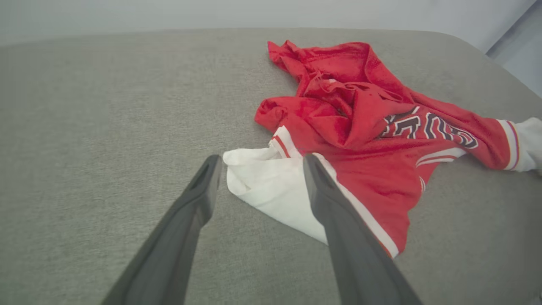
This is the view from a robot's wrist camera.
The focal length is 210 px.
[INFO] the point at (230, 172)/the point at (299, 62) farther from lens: The point at (299, 62)
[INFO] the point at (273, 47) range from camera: 301 millimetres
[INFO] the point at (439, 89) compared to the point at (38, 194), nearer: The point at (38, 194)
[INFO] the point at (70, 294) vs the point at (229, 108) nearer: The point at (70, 294)
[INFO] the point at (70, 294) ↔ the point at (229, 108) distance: 209 millimetres
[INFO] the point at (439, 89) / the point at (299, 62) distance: 240 millimetres
